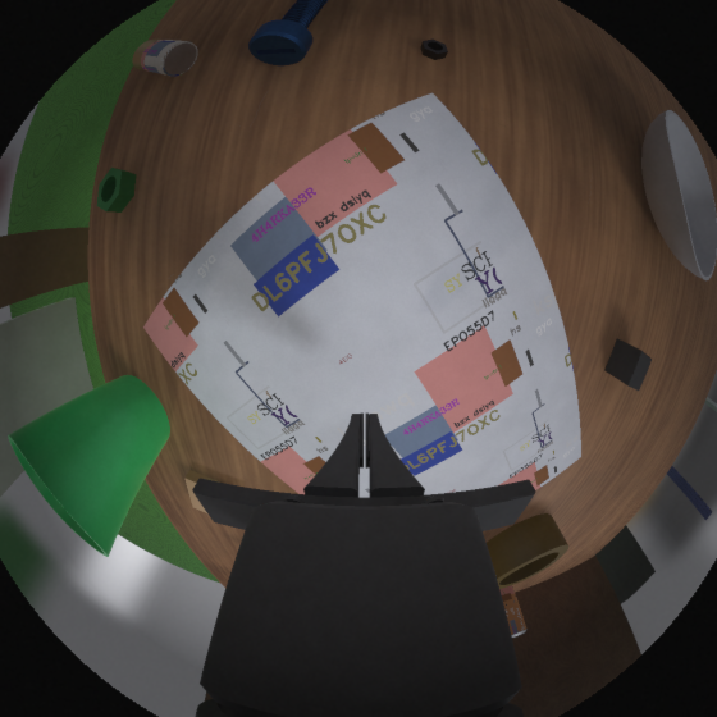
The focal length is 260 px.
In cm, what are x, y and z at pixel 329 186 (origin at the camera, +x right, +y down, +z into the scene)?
(-1.3, -7.7, 9.6)

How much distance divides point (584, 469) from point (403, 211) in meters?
0.286

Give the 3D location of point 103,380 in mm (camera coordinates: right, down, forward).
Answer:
(-1858, 163, 1185)

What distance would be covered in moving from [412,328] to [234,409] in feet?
0.363

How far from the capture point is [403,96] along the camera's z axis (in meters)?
0.076

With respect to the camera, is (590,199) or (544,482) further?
(544,482)

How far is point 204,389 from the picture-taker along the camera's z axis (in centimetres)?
13.4

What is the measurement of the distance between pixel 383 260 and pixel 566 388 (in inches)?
5.88

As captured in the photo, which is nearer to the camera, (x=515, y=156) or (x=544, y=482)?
(x=515, y=156)

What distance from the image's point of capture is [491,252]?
10.6 centimetres

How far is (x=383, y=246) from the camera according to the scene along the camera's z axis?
0.349 ft

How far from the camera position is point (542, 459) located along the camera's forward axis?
158 millimetres

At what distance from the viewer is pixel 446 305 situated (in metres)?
0.116

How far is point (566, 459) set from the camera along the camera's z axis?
161 millimetres

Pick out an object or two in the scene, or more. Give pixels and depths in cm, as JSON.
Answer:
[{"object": "nut", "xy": [124, 193], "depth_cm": 8.0}, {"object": "cup", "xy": [110, 448], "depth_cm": 8.3}, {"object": "cube", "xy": [628, 364], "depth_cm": 10.7}]

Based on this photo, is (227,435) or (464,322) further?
(227,435)

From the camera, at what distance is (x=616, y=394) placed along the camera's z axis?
0.455 feet

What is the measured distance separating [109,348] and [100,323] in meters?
0.021
